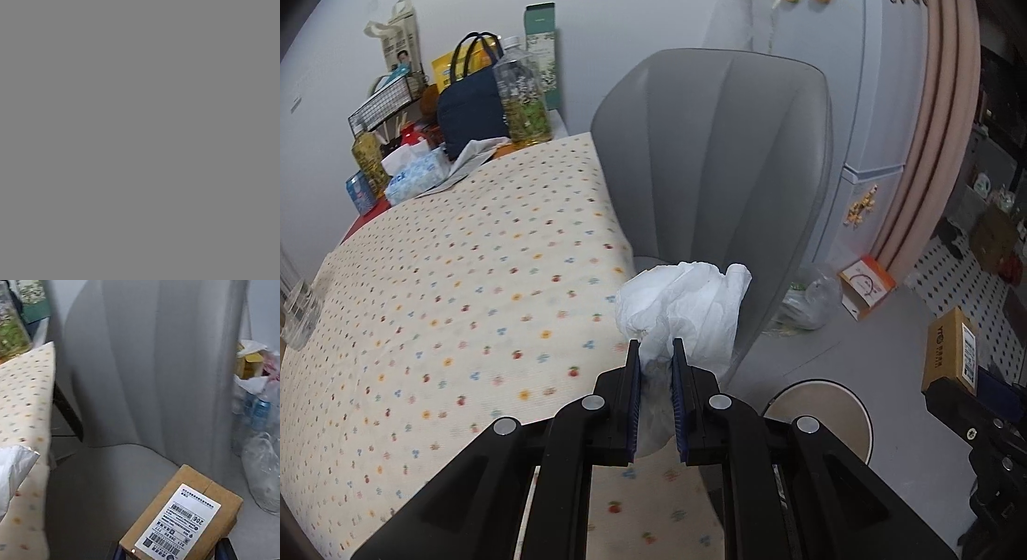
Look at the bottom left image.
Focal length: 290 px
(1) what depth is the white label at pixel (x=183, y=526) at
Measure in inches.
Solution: ~4.3 inches
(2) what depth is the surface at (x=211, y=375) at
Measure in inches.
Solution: ~13.8 inches
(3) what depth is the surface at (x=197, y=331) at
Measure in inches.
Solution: ~15.3 inches
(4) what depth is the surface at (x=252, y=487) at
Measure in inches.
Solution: ~36.5 inches
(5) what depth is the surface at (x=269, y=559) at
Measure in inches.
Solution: ~31.2 inches
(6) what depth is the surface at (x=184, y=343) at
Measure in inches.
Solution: ~18.4 inches
